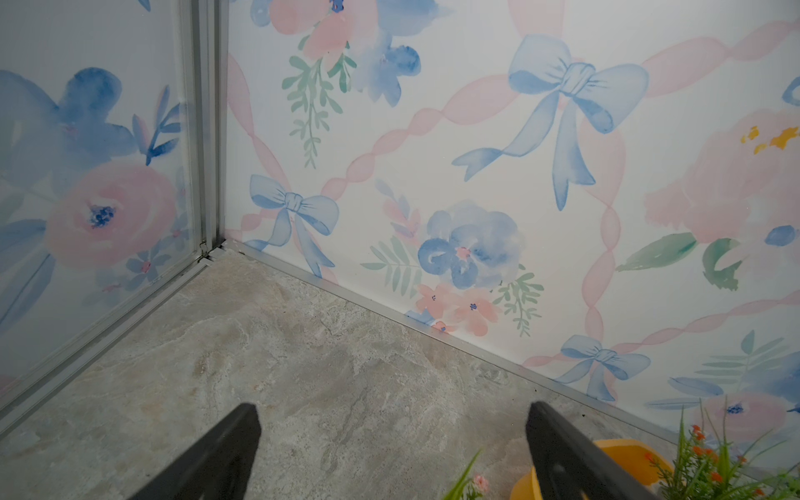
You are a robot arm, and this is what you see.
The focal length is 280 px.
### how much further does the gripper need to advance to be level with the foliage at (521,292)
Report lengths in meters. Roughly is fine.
0.30 meters

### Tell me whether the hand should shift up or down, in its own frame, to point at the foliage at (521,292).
down

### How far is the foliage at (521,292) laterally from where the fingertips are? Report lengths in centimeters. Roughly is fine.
20 centimeters to the right

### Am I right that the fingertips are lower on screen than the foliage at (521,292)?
yes

